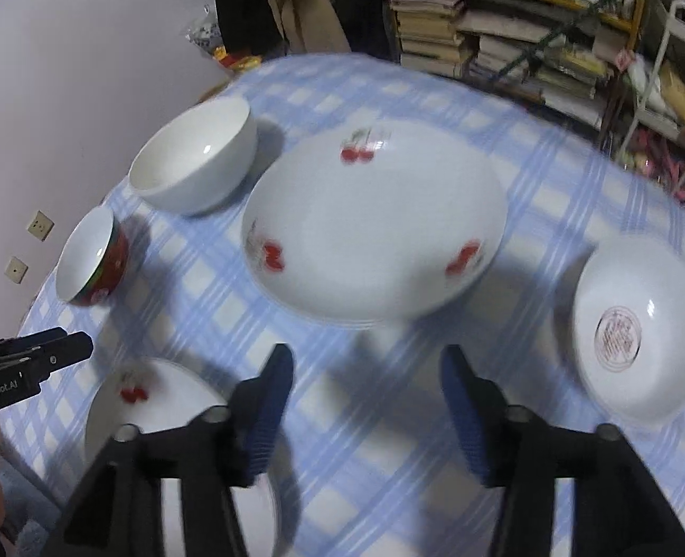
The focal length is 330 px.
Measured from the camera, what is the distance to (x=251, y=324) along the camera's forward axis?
0.748ft

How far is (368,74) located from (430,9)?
587 millimetres

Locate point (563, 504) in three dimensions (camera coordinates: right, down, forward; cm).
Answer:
(13.1, 14.2, 12.8)

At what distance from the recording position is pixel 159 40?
75.5 centimetres

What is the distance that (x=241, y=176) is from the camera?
265mm

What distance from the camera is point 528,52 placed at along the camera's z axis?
0.55 m

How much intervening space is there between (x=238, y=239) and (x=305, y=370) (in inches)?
4.97

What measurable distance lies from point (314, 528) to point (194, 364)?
0.15 m

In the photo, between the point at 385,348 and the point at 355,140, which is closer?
the point at 385,348

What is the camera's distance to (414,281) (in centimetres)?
21.2

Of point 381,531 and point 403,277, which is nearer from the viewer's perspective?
point 381,531

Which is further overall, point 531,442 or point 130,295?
point 130,295

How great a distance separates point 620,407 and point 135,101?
134.9 centimetres

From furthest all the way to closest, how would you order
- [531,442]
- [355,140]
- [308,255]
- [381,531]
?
1. [355,140]
2. [308,255]
3. [381,531]
4. [531,442]

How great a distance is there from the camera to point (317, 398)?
7.76 inches

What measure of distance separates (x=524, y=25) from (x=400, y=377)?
0.93m

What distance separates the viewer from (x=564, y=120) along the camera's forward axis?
69.9 cm

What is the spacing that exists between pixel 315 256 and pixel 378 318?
0.08 m

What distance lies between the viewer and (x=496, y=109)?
280 millimetres

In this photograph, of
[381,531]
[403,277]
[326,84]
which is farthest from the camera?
[326,84]

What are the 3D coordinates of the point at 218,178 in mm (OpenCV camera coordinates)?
(-101, -79, 241)

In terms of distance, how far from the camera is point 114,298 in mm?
278

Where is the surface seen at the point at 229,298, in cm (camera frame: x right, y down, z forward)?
(-8.8, 1.6, 24.3)
